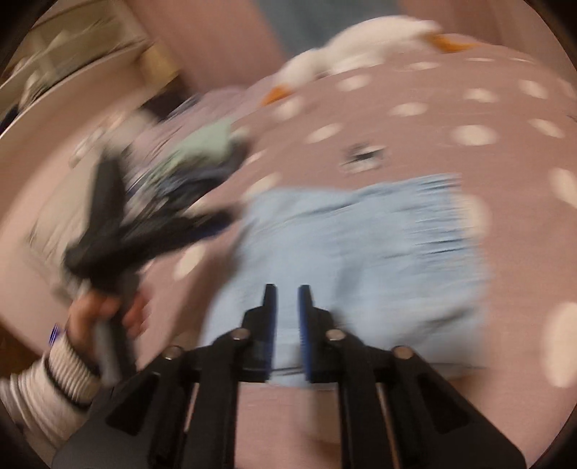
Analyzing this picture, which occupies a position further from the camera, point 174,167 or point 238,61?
point 238,61

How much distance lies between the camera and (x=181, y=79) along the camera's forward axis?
1241 mm

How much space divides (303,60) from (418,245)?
796mm

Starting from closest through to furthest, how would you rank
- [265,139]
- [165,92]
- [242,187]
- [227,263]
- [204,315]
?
[204,315]
[227,263]
[242,187]
[265,139]
[165,92]

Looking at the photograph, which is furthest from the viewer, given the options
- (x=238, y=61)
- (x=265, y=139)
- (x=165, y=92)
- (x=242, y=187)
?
(x=165, y=92)

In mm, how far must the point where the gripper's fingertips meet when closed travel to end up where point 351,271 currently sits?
83

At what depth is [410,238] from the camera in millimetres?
183

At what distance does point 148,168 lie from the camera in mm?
774

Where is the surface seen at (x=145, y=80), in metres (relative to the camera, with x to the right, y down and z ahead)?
(-1.155, -1.248, 1.154)

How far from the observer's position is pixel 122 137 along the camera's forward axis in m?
0.943

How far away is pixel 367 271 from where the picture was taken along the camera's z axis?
185 millimetres

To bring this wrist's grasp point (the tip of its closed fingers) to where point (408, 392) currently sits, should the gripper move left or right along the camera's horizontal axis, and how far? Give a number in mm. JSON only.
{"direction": "right", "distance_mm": 33}

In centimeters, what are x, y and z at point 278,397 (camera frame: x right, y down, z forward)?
(-0.9, 13.4, 14.9)

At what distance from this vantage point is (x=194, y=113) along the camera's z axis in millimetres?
1003

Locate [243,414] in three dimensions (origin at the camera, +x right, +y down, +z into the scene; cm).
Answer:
(-4.2, 16.0, 14.7)

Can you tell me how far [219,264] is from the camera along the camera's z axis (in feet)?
1.001

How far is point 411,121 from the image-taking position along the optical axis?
329 mm

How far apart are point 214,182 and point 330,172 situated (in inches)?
12.86

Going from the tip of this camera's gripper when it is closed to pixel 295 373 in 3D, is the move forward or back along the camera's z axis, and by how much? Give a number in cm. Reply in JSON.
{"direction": "forward", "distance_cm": 2.7}

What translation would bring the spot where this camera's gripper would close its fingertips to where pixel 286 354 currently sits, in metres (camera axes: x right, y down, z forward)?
(-0.004, 0.064, 0.041)

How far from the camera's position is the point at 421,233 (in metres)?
0.181

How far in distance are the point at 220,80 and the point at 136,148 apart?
833 millimetres

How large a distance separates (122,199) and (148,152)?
0.922m

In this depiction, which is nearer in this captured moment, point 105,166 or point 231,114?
point 105,166

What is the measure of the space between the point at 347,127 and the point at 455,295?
0.402 meters

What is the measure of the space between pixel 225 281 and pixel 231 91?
1352mm

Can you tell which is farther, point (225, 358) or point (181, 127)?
point (181, 127)
